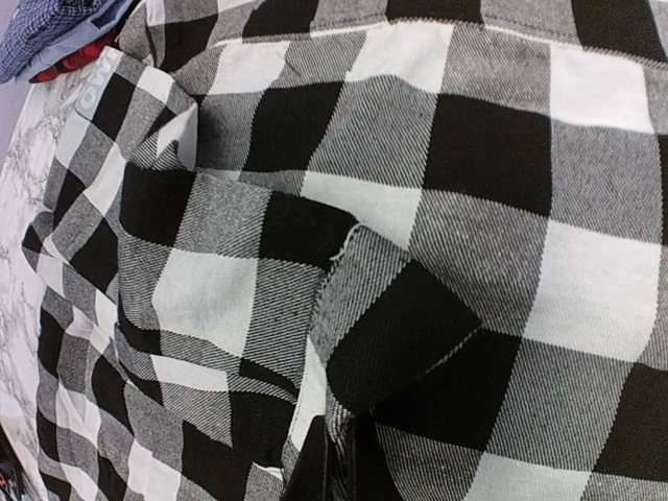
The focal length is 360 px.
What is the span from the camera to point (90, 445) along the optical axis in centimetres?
18.4

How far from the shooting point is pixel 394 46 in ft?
0.40

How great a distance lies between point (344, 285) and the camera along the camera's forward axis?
9.9cm

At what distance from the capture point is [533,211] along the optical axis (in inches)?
3.69

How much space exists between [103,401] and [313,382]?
159 mm

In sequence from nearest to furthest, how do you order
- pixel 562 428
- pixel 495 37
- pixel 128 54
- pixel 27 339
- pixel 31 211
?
pixel 562 428 < pixel 495 37 < pixel 128 54 < pixel 27 339 < pixel 31 211

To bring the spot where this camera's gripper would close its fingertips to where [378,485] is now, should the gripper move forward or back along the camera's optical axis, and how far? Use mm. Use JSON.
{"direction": "back", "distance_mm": 34}

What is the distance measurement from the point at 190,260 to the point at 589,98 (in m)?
0.15

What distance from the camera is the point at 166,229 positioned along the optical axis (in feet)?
0.40

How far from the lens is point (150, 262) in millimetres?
124

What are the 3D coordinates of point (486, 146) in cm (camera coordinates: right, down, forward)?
(5.1, -3.2, 10.3)

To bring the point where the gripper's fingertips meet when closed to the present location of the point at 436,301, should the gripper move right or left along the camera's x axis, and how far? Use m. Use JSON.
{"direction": "right", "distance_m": 0.027}

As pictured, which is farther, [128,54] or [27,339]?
[27,339]

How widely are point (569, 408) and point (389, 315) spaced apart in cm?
6.9

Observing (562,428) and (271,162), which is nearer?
(562,428)

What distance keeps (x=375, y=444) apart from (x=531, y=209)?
78mm

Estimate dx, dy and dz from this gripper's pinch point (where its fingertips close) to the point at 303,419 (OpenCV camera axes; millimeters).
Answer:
(-8, 2, 10)

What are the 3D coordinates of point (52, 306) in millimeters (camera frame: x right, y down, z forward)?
(-183, 39, 192)

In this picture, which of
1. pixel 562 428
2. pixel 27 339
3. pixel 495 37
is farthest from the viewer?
pixel 27 339

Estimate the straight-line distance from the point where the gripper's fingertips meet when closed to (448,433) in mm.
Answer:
40

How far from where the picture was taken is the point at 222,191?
0.12 m

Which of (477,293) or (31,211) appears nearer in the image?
(477,293)

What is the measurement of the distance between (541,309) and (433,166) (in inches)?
2.14

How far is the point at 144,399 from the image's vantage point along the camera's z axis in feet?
0.51

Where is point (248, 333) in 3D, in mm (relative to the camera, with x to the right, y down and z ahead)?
(-25, 28, 116)

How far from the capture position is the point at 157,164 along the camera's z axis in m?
0.12

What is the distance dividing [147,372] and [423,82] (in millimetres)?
160
